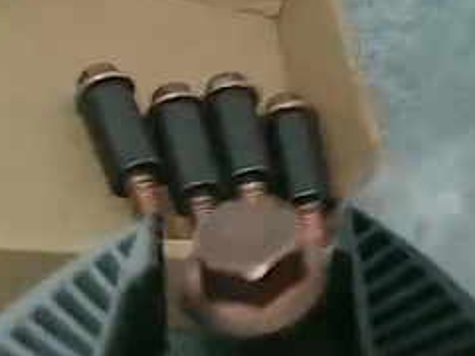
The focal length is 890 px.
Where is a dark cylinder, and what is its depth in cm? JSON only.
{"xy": [177, 123], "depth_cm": 30.6}
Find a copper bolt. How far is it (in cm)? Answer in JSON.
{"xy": [252, 281], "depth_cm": 11.1}
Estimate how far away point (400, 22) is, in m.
0.42
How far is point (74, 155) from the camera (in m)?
0.31
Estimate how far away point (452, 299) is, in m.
0.11
